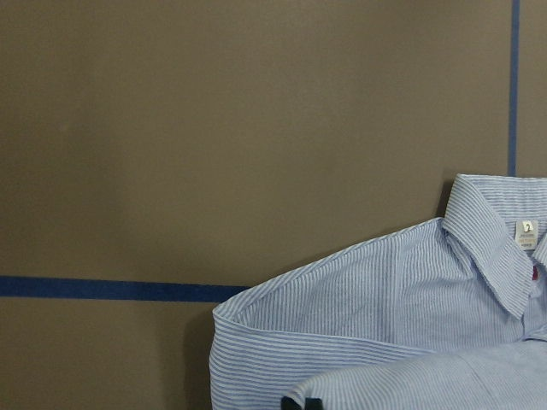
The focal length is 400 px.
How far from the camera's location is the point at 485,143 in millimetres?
320

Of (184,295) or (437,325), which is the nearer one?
(184,295)

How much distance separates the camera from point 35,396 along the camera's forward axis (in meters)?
0.190

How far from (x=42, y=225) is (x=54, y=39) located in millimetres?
94

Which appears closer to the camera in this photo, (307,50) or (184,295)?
(184,295)

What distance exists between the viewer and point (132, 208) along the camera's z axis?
21.2cm

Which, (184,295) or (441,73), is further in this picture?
(441,73)

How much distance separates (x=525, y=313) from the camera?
1.064 ft

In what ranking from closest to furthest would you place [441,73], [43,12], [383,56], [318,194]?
1. [43,12]
2. [318,194]
3. [383,56]
4. [441,73]

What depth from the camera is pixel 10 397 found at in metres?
0.186

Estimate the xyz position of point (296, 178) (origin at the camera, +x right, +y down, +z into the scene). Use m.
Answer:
(0.014, -0.018, 0.251)

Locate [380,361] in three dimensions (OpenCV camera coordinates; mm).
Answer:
(71, 103, 264)

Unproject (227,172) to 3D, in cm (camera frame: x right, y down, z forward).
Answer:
(-2.7, -2.0, 23.3)

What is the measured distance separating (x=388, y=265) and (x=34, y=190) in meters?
0.215

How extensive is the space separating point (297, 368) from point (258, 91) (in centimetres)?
16.8

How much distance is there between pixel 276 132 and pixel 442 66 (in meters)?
0.153

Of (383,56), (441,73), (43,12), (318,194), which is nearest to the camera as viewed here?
(43,12)

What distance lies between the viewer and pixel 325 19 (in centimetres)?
26.5

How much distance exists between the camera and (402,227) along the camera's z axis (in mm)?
284

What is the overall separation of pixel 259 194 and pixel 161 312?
87 millimetres

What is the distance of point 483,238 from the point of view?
0.978 feet

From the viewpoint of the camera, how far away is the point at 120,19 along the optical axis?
21.3cm

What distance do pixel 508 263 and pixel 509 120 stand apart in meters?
0.119
